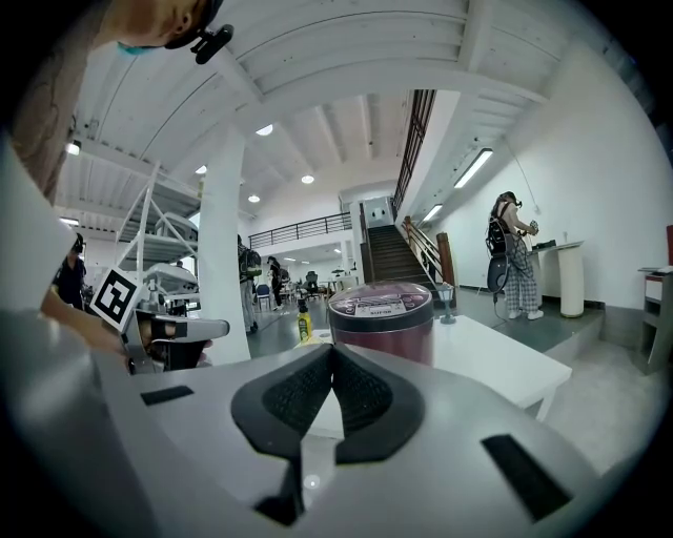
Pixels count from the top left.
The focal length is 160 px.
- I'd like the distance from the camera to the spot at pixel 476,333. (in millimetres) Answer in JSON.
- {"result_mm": 460}
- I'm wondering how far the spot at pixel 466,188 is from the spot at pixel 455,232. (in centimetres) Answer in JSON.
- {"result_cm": 133.2}
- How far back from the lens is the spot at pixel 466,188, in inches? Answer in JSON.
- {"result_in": 112.0}
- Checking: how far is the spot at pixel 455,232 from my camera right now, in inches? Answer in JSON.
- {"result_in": 149.7}
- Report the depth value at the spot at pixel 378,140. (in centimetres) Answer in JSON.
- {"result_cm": 569.1}
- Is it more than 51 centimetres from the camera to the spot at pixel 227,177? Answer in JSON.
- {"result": true}
